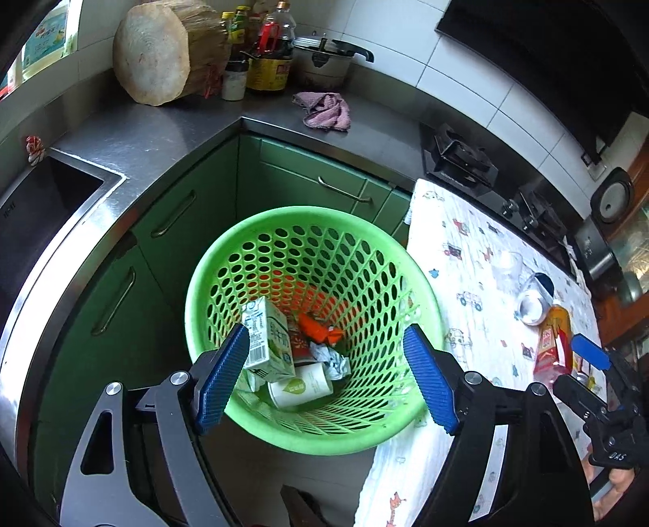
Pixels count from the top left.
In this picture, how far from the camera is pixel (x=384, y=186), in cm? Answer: About 52.7 cm
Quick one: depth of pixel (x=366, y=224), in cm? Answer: About 31.3 cm
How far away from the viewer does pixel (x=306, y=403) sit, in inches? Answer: About 13.7 in
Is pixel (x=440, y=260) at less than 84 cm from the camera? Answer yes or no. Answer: Yes
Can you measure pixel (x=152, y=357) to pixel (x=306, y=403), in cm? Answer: About 37.5 cm
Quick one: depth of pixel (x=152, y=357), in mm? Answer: About 436 mm
